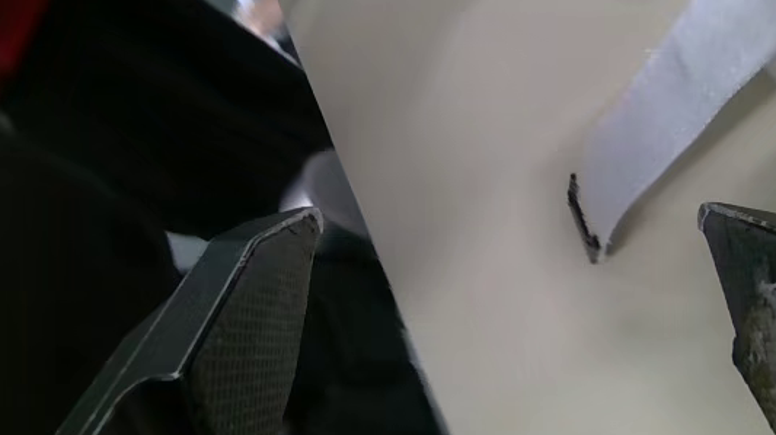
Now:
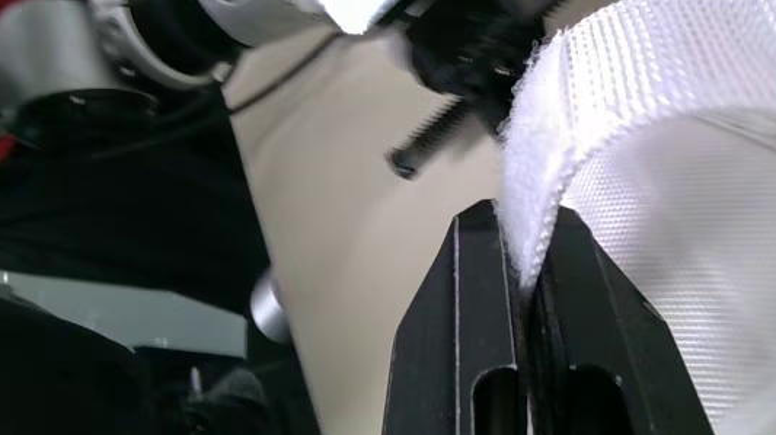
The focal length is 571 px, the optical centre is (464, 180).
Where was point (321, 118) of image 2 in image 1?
out of view
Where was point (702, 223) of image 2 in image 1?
out of view
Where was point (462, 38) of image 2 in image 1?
out of view
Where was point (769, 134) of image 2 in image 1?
out of view
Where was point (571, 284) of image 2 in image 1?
on the gripper
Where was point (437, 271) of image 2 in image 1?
on the gripper
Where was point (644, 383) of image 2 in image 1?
on the gripper
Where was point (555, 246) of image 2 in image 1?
on the gripper
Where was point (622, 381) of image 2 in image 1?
on the gripper
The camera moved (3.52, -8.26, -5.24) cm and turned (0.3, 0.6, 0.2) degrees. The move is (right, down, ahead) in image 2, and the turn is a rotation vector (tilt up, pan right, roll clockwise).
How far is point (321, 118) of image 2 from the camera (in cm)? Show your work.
Match in image 1: out of view, so can't triangulate
Estimated depth ~ 32.8 cm
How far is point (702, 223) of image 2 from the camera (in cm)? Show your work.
Match in image 1: out of view, so can't triangulate
Estimated depth ~ 12.1 cm
